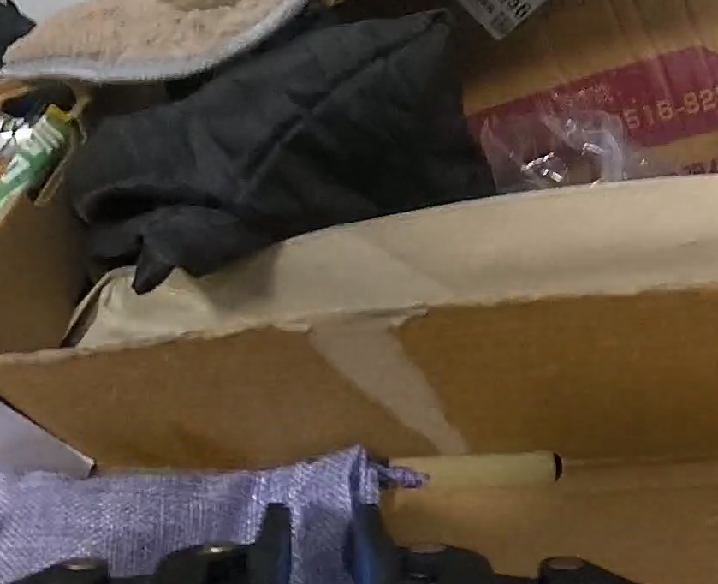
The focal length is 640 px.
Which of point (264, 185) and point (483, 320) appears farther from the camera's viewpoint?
point (264, 185)

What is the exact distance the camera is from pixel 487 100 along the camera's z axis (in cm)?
31.4

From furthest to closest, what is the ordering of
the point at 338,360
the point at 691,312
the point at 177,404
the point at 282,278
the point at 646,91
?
the point at 646,91
the point at 282,278
the point at 177,404
the point at 338,360
the point at 691,312

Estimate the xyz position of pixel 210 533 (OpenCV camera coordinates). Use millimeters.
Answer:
(-41, 67, 166)

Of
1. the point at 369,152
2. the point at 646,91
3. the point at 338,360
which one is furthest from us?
the point at 646,91

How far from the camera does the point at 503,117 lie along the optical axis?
30.3cm

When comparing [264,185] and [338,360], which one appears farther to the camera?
[264,185]

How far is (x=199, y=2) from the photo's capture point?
1.968 ft

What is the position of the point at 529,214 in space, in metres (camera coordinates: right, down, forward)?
(0.062, -0.029, 0.225)

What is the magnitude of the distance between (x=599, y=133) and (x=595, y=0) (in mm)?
75

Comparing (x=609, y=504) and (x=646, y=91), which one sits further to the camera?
(x=646, y=91)

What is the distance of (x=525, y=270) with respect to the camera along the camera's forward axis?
22.8cm

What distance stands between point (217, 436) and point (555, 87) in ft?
0.758

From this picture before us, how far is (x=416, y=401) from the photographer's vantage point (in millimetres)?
167

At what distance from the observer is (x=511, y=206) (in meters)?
0.226

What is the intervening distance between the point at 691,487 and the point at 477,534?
2.52 inches

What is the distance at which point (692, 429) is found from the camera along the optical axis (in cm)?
15.6

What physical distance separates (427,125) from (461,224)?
0.042 m

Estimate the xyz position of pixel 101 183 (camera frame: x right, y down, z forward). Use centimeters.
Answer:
(-11.1, -5.0, 26.0)

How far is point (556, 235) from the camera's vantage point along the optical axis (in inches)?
8.79

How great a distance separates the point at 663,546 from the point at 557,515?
1.27 inches

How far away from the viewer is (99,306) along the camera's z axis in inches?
10.76

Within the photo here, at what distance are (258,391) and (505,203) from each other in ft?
0.376
